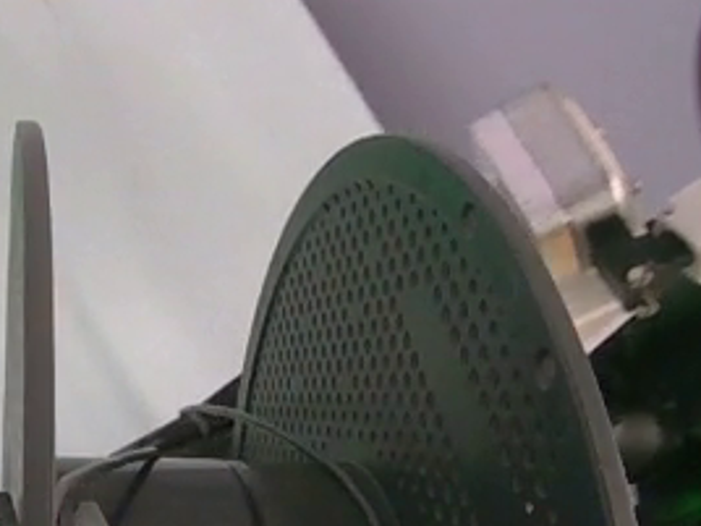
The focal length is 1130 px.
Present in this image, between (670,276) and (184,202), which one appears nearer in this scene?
(670,276)

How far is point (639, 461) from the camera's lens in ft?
1.339

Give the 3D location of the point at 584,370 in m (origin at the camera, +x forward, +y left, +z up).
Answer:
(0.145, -0.027, -0.013)

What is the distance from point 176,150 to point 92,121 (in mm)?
62

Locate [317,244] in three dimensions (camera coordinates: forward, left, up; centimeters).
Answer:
(20.9, 0.7, 0.3)

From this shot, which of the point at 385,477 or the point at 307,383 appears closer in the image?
the point at 385,477

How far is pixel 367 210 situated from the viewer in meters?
0.193

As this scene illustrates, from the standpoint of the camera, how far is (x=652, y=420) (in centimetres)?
38.8

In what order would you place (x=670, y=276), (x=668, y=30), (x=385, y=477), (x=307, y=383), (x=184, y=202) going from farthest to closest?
(x=668, y=30) → (x=184, y=202) → (x=670, y=276) → (x=307, y=383) → (x=385, y=477)

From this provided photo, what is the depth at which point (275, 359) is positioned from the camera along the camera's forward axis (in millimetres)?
227

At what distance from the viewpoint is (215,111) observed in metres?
0.732

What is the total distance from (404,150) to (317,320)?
0.041m

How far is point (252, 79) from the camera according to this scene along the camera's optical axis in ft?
2.546

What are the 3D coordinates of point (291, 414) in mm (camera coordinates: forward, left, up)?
(221, 12, -29)

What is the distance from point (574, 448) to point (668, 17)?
28.36 inches

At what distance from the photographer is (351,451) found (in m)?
0.196

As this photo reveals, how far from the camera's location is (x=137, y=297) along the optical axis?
0.607m

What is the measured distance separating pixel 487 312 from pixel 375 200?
0.038m

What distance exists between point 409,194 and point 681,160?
69.2cm

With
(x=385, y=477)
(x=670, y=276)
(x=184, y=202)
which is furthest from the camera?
(x=184, y=202)

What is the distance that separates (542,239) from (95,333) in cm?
32.6

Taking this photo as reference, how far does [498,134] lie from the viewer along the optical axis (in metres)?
0.315
